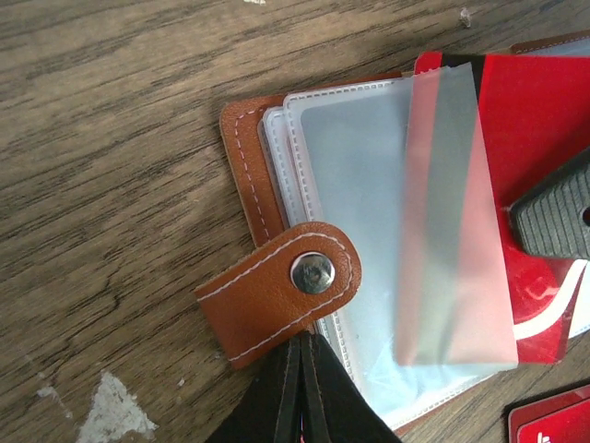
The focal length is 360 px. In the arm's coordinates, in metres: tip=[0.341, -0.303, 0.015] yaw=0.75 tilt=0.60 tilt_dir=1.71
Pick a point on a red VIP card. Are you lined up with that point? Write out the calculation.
Red VIP card: at (566, 425)
Where the gripper would land if it went straight down: (295, 351)
Error right in the picture: about 0.108 m
Error up in the picture: about -0.039 m
Picture right, in the arm's axes = (cos(yaw), sin(yaw)) = (cos(0.75), sin(0.75)) = (0.732, 0.682)
Picture up, in the arm's axes = (-sin(yaw), cos(yaw)) = (-0.682, 0.732)
Move = error right * picture right + error up * picture up = 0.108 * (0.732, 0.682) + (-0.039) * (-0.682, 0.732) = (0.106, 0.045) m
Goal = tip + move = (0.341, -0.303) + (0.106, 0.045) = (0.447, -0.258) m
Length of the move = sqrt(0.106^2 + 0.045^2) = 0.115 m
Lined up (within 0.02 m)? 0.115 >= 0.02, so no
